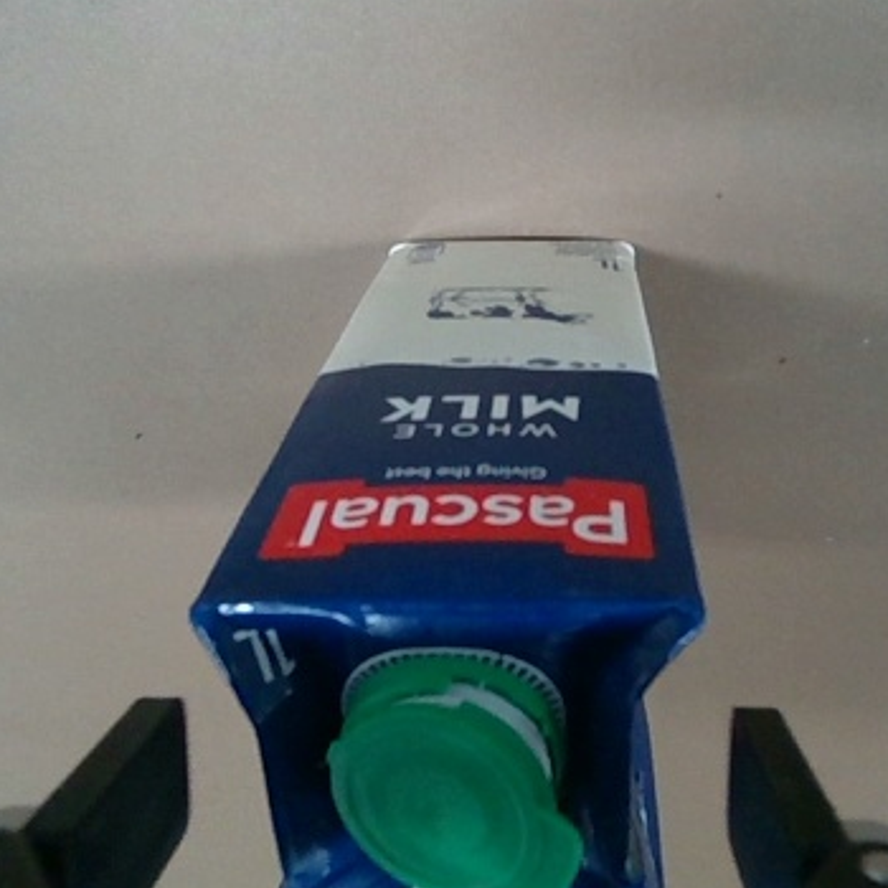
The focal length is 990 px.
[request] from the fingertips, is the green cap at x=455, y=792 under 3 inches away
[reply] yes
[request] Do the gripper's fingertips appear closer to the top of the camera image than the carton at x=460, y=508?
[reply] no
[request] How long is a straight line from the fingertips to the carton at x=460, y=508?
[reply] 4.8 centimetres
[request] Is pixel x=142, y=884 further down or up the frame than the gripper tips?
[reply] down
